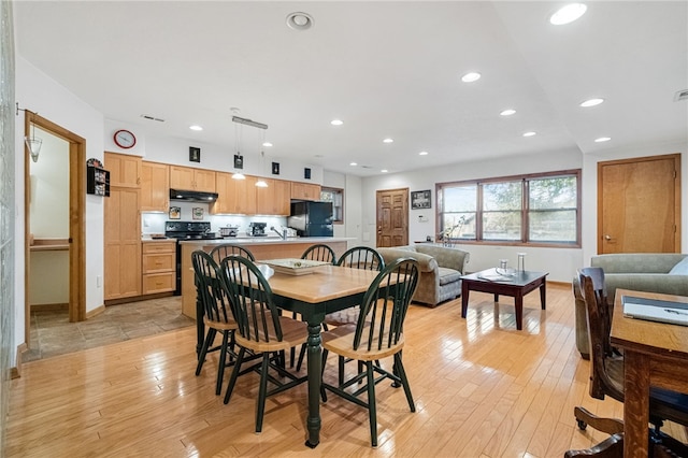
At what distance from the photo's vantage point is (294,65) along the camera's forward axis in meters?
2.69

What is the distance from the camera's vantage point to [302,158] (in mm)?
6637

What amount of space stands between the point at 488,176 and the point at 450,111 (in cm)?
350

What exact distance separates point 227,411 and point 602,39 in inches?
128

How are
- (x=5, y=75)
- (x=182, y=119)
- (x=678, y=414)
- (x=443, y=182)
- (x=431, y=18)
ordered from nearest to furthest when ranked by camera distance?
(x=678, y=414), (x=5, y=75), (x=431, y=18), (x=182, y=119), (x=443, y=182)

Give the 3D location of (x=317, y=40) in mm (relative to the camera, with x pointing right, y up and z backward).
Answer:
(-198, 1420, -2322)

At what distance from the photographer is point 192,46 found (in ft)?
7.99

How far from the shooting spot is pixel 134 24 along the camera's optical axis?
218 centimetres

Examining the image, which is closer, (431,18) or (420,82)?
(431,18)

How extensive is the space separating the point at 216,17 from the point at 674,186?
6.31 metres

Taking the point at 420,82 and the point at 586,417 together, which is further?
the point at 420,82

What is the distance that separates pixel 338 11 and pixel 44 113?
3009 mm

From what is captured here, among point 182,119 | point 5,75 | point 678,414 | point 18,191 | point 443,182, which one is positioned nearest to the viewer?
point 678,414

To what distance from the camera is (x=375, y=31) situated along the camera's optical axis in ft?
7.26

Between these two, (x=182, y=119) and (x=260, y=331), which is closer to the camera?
(x=260, y=331)

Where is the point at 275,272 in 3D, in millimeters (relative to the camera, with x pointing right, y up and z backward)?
(-522, -333, -2357)

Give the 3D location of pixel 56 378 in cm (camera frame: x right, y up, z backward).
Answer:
(-212, -111, -227)

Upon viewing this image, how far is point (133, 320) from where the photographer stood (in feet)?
12.0

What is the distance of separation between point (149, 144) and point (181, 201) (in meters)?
1.03

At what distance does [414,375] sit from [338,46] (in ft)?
8.52

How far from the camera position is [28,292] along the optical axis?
267 centimetres

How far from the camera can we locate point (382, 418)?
183 cm

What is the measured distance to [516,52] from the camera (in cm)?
247
